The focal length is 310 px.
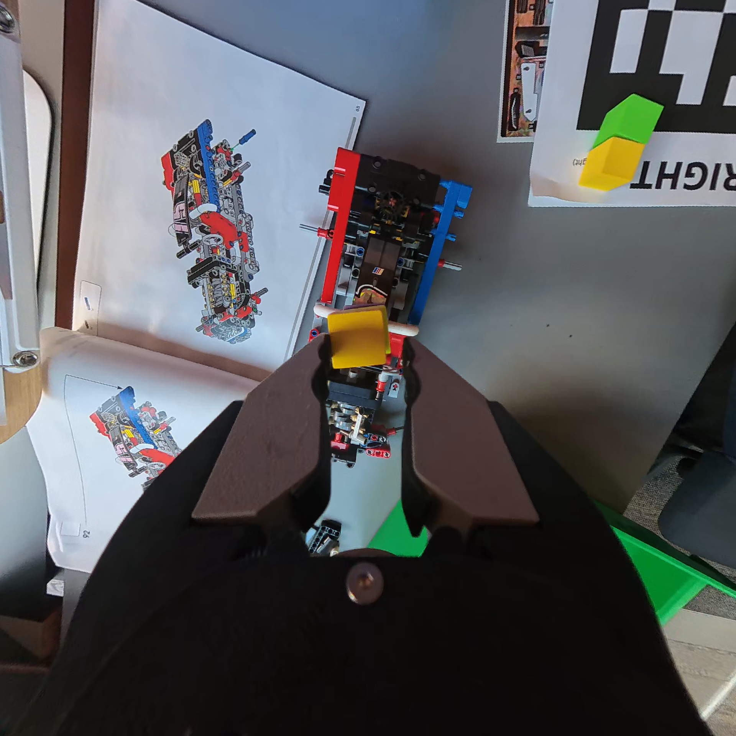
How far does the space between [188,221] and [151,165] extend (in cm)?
4.6

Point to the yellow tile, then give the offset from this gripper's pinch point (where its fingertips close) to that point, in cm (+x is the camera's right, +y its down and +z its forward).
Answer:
(356, 338), offset (-0.5, 0.2, -1.1)

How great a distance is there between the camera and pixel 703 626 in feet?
4.379

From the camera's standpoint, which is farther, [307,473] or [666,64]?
[666,64]

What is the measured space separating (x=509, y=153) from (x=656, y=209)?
0.444ft

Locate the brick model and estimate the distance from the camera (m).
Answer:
(392, 223), 0.216 m

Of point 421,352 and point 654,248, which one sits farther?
point 654,248

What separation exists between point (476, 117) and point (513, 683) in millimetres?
320

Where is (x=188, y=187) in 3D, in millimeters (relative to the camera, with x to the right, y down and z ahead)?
(-145, -146, 249)

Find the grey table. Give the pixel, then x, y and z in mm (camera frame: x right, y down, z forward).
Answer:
(557, 318), at (175, -45, 284)

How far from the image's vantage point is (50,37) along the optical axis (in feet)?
0.741

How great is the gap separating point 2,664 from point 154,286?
1.569 ft

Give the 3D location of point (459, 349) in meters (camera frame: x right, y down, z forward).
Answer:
(0.087, -0.017, 0.291)

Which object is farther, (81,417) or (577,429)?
(577,429)

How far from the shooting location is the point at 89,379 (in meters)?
0.245

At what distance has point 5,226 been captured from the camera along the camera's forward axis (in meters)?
0.188

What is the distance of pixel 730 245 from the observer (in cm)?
26.8

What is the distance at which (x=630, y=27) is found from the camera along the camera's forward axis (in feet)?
0.749

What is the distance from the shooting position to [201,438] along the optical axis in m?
0.081

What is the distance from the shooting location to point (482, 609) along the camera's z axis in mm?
47
